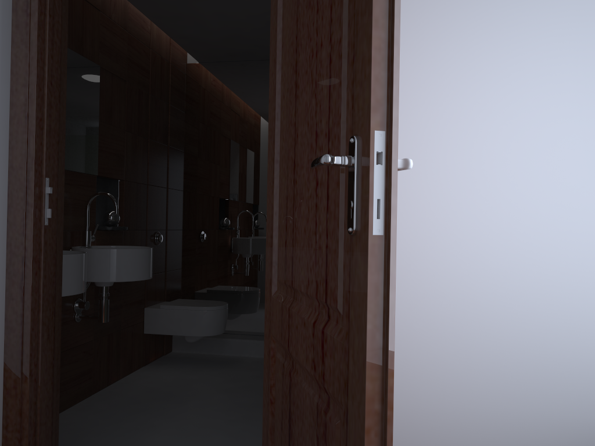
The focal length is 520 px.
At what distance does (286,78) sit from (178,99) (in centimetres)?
313

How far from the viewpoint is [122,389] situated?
10.2ft

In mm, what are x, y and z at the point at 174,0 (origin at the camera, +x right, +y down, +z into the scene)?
(-730, -1317, 3046)

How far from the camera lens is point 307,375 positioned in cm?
97

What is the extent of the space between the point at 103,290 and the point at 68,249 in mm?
279

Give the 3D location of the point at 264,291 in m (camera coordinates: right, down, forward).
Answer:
(-0.26, 0.54, 4.07)

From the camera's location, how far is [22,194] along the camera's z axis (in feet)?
4.76

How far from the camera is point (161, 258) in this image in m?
3.84

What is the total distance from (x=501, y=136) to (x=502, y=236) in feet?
0.81

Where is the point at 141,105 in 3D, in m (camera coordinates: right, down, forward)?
(-1.06, -0.80, 3.50)

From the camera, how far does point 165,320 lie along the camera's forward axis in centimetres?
355

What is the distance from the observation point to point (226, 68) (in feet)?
13.6

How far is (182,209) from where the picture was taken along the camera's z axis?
419 cm

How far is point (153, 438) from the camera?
2392mm

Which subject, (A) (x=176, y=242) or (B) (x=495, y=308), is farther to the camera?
(A) (x=176, y=242)

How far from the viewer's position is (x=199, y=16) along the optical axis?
3.28 m

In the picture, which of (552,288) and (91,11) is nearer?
(552,288)

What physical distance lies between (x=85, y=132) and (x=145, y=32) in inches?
42.0

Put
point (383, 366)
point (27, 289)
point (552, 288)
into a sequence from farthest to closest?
point (27, 289), point (552, 288), point (383, 366)

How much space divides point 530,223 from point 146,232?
284cm

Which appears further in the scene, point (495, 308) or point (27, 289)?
point (27, 289)

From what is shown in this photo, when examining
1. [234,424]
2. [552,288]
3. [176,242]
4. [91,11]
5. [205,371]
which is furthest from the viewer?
[176,242]

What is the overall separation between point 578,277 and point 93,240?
2.42 m
